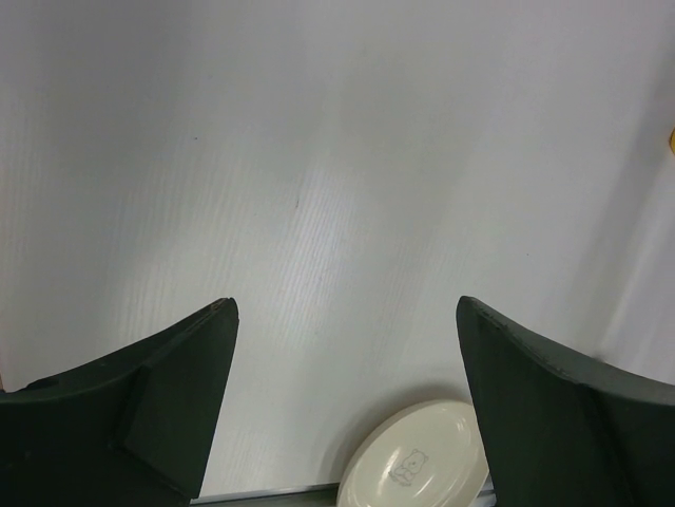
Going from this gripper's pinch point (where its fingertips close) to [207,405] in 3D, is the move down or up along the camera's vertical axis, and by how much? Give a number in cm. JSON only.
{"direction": "down", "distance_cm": 2.4}

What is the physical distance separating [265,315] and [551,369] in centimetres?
27.4

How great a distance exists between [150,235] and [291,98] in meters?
0.136

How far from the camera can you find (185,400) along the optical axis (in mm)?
102

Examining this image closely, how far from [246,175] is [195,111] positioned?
5.3 centimetres

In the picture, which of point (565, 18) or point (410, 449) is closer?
point (565, 18)

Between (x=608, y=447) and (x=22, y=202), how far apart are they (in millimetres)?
303

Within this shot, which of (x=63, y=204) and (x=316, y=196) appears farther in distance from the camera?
(x=316, y=196)

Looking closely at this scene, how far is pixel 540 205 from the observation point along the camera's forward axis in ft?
1.378

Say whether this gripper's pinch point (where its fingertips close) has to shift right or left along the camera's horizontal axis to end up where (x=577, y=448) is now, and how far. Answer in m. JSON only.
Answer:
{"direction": "right", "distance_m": 0.039}

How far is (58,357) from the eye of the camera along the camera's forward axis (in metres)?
0.280

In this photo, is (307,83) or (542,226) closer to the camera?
(307,83)

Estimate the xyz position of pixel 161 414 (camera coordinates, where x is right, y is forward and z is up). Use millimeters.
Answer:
(-40, 89, -35)

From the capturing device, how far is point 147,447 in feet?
0.273

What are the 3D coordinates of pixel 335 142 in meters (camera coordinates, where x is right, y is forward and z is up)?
(-0.005, 0.312, 0.085)

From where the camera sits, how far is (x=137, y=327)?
0.968ft

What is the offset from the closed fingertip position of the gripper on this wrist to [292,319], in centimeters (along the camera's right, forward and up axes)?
(-4.3, 19.5, -3.5)

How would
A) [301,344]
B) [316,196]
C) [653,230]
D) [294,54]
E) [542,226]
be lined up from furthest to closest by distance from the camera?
[653,230] → [542,226] → [301,344] → [316,196] → [294,54]

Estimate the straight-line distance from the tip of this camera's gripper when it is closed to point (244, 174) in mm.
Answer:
177

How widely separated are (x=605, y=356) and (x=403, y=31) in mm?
509

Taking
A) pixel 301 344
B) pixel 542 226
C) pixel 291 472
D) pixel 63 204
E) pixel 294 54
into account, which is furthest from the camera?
pixel 542 226

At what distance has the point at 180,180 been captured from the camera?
0.277m

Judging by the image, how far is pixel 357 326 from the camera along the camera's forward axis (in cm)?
37.4

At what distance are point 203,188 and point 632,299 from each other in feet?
1.833

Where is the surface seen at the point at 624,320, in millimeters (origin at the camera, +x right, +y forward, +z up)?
(383, 553, -90)

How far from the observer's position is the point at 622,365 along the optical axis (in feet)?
1.929

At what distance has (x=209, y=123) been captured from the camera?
273 millimetres
